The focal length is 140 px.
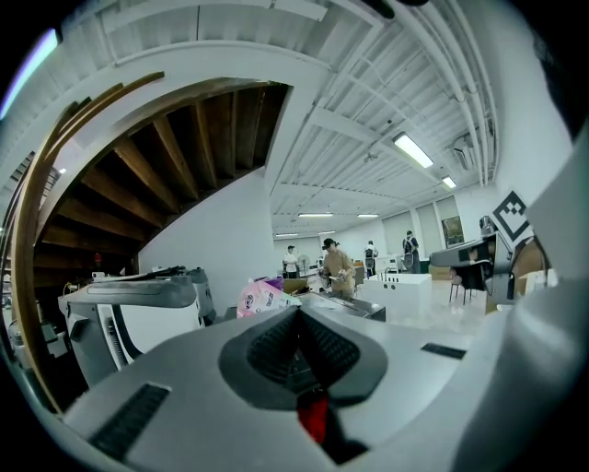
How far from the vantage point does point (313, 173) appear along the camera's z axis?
240.2 centimetres

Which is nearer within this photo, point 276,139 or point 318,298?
point 318,298

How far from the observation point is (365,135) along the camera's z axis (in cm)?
130.6

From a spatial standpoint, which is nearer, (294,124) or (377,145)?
(294,124)

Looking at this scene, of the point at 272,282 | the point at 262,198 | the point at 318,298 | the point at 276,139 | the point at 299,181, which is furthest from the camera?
the point at 299,181

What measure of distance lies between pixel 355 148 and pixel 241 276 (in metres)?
2.420

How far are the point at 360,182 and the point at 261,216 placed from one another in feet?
7.630

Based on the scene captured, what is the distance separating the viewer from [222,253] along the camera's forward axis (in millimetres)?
1554

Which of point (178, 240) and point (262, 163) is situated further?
point (262, 163)

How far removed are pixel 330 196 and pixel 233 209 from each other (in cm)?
249.2

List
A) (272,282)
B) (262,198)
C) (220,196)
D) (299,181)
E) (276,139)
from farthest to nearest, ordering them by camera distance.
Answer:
(299,181), (262,198), (220,196), (276,139), (272,282)

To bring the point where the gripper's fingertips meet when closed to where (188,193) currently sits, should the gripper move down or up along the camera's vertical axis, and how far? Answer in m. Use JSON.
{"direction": "up", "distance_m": 0.535}

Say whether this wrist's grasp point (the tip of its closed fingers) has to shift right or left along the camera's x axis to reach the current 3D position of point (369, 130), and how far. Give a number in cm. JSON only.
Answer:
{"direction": "right", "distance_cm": 93.0}

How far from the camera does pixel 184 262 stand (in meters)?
1.352

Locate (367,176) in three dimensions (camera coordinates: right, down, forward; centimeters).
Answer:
(151.9, -125.5, 253.9)

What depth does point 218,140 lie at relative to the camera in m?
1.023

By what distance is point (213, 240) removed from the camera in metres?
1.531

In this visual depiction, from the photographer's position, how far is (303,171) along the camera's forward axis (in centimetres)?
232.8

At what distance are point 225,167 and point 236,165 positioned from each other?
0.236m

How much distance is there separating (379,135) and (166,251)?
120.01 inches

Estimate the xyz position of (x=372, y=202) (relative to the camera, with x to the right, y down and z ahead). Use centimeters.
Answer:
(239.9, -107.1, 386.8)

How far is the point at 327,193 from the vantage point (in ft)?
10.383

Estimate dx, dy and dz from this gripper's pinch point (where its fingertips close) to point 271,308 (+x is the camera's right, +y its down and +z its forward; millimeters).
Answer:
(-102, 236, 412)

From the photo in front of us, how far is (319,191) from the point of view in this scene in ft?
9.981

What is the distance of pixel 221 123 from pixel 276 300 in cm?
132.7

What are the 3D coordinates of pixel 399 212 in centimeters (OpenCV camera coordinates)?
(408.2, -95.3, 455.8)

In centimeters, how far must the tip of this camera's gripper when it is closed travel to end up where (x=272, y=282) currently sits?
59.1
